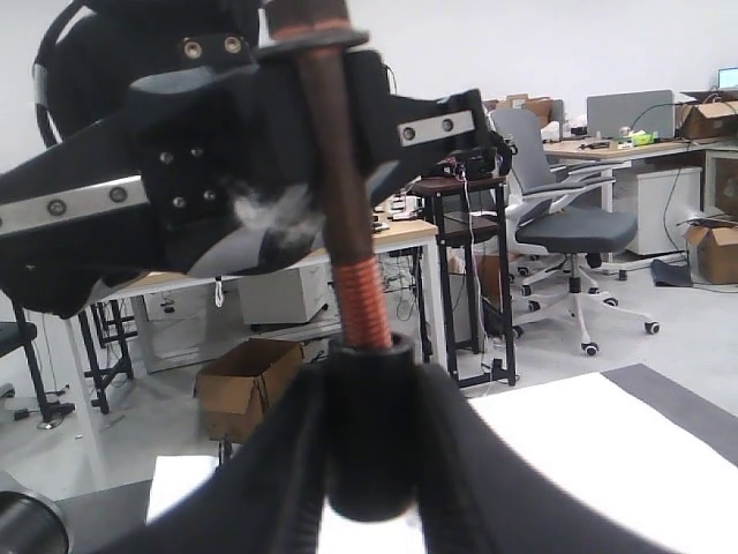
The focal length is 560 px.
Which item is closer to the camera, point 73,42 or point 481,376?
point 73,42

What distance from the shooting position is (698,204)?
3.36m

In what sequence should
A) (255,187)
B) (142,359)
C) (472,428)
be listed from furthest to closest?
1. (142,359)
2. (255,187)
3. (472,428)

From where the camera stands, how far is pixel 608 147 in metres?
3.39

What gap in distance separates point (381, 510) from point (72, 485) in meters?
2.25

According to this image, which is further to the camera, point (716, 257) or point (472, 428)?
point (716, 257)

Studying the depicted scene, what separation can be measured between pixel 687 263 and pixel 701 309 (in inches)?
24.57

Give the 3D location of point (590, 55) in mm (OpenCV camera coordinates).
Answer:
(1707, -1505, 4401)

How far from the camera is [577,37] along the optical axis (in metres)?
4.36

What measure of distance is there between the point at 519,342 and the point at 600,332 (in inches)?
14.45

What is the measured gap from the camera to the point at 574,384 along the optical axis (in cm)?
77.3

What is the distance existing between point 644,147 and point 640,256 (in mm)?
660

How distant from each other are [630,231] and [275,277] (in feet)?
5.77

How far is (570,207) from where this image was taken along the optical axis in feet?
10.01

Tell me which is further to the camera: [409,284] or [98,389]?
[409,284]

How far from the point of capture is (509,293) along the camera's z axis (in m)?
2.30

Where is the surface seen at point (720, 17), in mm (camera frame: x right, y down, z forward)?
(2726, -1813, 4428)

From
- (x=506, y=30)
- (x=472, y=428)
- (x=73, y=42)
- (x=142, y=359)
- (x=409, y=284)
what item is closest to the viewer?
(x=472, y=428)

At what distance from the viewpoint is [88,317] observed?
2.69 m

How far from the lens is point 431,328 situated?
6.608 ft

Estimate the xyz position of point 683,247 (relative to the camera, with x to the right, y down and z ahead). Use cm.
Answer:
(187.5, -2.1, 341.2)

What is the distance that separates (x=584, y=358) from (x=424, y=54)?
2663 millimetres

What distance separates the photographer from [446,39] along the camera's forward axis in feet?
13.72
